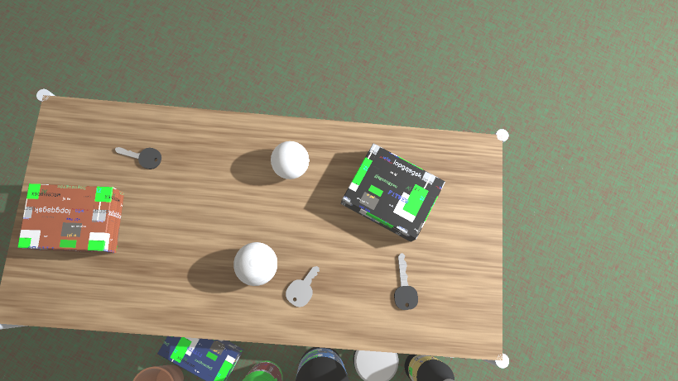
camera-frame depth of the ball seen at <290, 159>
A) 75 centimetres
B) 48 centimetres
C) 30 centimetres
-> B)
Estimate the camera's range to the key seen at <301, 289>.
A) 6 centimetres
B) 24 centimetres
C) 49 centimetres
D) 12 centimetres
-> C)
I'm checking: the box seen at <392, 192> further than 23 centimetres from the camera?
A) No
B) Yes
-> B)
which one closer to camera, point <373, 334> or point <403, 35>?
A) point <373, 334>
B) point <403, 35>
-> A)
